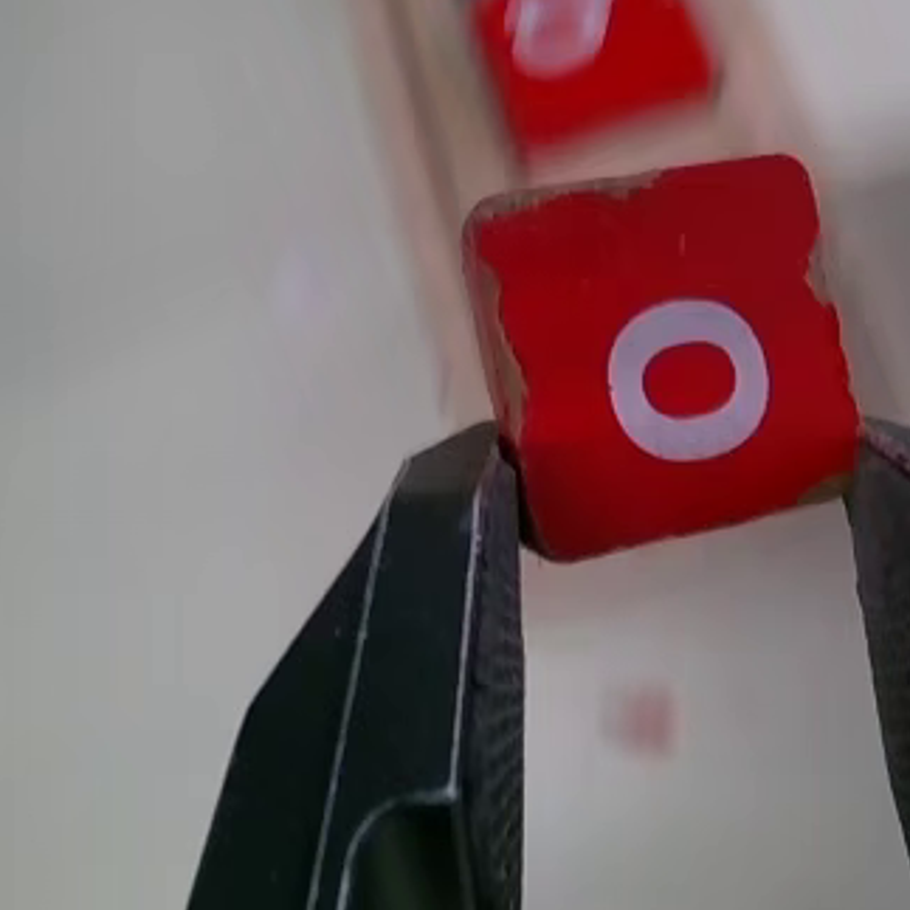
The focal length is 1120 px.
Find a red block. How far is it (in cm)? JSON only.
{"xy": [655, 314], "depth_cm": 9.6}
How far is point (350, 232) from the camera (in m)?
0.170
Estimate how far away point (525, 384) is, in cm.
9.6
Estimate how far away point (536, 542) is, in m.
0.099
